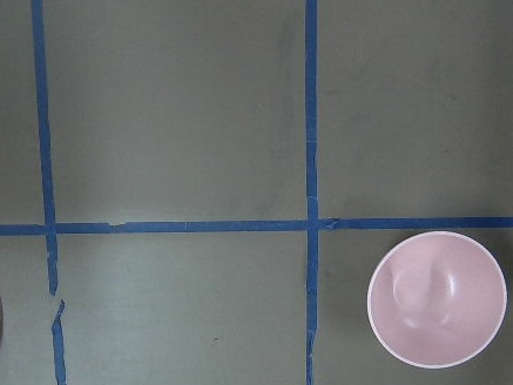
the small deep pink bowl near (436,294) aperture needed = 118 millimeters
